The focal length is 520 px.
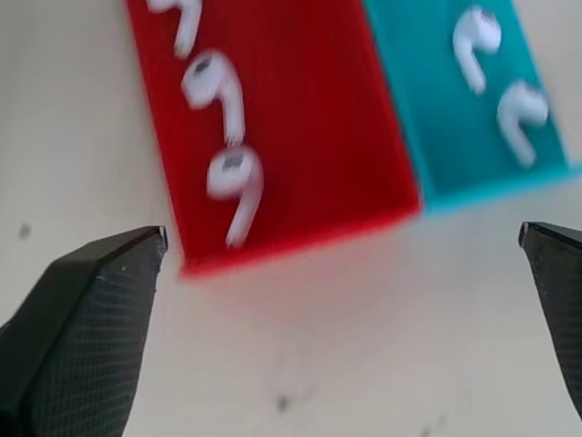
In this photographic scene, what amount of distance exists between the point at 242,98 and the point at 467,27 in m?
0.09

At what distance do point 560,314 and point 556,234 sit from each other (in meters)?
0.01

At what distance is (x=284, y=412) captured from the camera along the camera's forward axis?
0.17 metres

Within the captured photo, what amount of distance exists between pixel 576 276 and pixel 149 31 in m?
0.17

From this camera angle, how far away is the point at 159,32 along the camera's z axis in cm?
18.9

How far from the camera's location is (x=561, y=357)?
0.09 meters

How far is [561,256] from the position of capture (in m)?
0.09

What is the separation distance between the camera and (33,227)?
0.590ft

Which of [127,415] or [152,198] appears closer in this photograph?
[127,415]

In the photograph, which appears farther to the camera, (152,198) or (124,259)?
(152,198)

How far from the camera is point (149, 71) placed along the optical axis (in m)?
0.19

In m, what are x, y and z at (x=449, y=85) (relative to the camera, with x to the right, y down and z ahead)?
(0.061, -0.052, 0.196)

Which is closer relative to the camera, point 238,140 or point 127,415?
point 127,415

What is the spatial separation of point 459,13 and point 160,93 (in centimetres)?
12.1

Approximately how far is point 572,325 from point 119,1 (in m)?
0.18

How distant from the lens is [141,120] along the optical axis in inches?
7.37

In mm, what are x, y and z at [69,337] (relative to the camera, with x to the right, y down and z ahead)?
(-27, 15, 66)

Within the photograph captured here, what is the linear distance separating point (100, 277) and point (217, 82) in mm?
115

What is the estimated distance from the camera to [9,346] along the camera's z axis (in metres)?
0.06

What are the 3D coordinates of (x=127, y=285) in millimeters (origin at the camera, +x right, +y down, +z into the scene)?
(-26, 11, 85)

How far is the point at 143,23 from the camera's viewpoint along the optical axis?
0.625ft
